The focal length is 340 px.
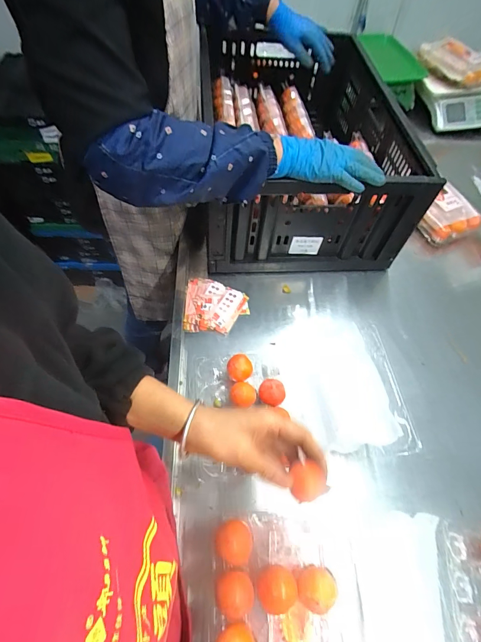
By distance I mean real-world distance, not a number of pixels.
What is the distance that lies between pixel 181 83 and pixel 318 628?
742 mm

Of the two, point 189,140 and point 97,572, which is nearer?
point 97,572

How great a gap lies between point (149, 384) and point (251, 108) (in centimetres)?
73.9

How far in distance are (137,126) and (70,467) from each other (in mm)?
367

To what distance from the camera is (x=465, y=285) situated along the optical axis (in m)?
0.84

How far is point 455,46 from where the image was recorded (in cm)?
105.4

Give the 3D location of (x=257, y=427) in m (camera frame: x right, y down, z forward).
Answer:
(0.017, 0.110, 0.352)

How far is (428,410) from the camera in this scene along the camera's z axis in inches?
23.24

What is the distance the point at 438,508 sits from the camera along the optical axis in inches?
19.70

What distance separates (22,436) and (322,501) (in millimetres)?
456

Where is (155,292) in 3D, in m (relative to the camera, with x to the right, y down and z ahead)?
(-0.217, -0.073, 0.865)

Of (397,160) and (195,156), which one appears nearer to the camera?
(195,156)

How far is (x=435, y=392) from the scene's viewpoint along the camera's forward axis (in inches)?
24.04

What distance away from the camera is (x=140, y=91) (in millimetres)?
407

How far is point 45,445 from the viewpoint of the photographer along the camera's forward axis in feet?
0.59

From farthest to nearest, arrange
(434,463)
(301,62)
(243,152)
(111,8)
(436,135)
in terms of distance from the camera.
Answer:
(436,135) > (301,62) > (434,463) > (243,152) > (111,8)

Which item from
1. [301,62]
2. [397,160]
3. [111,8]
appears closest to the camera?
[111,8]

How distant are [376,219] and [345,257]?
0.10 metres

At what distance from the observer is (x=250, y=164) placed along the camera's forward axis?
461 millimetres

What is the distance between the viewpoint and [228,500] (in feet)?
1.65

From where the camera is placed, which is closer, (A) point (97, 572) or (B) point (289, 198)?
(A) point (97, 572)

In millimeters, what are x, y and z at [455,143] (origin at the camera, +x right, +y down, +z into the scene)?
(721, -592, 1134)

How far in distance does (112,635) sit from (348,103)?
1.15 m
